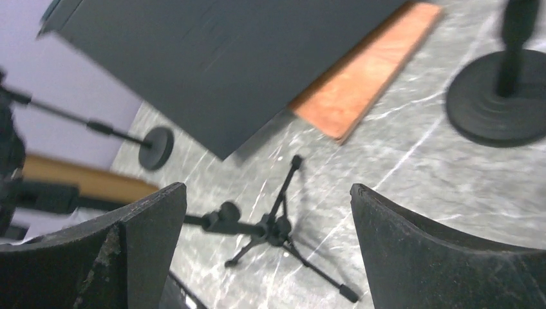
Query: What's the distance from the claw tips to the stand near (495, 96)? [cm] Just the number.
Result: 28.1
